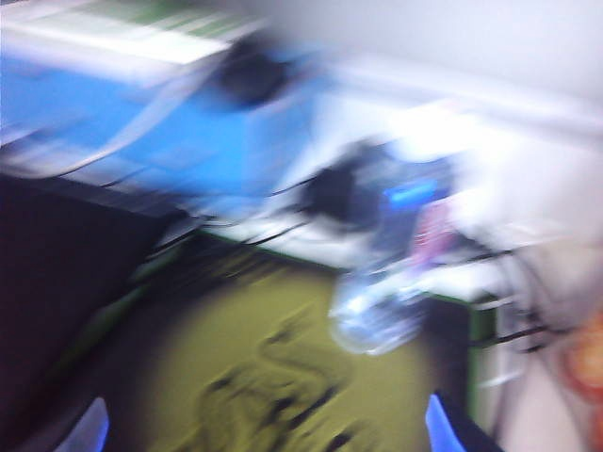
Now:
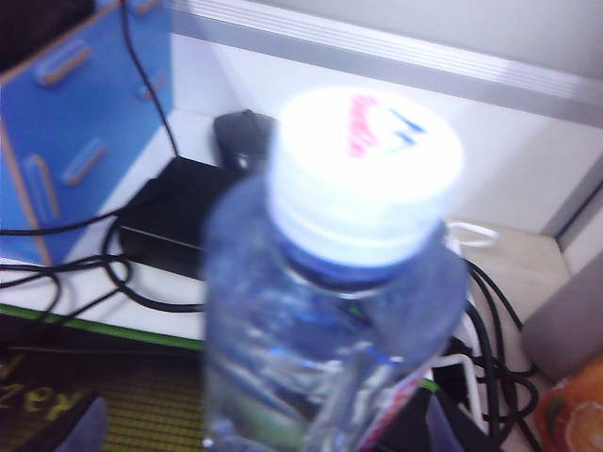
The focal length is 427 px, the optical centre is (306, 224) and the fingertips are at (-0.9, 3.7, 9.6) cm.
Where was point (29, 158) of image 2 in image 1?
[261, 149]
